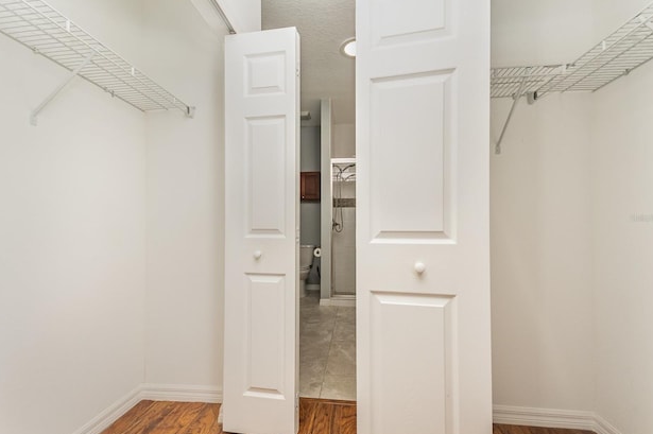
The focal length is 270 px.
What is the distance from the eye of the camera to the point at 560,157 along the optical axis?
4.67 feet

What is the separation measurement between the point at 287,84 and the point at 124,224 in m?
1.19

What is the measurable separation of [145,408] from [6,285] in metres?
1.01

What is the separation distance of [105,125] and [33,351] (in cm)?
107

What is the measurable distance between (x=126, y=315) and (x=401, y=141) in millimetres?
1734

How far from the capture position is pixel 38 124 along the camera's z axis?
1125mm

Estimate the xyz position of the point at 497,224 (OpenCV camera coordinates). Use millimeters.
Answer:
(922, 40, 1472)

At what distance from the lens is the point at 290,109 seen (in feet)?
4.49

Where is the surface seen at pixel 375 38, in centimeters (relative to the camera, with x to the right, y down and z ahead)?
(19, -71, 109)

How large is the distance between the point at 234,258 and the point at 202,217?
0.42 meters

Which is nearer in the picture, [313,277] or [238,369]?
[238,369]

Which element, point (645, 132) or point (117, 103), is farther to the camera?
point (117, 103)

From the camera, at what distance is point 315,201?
4111 mm

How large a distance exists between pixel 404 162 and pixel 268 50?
0.92 metres

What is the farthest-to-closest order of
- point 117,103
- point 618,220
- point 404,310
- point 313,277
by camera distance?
point 313,277 > point 117,103 > point 618,220 > point 404,310

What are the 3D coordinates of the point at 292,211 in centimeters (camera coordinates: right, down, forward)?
(-17, -3, 138)

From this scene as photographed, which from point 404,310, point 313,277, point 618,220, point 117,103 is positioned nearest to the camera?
point 404,310

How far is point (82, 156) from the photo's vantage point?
4.31 feet

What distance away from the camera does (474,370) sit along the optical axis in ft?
3.28

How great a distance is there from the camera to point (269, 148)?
1392 mm

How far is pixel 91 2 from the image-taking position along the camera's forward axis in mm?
1329

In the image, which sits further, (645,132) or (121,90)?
(121,90)

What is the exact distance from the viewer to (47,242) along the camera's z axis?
116cm
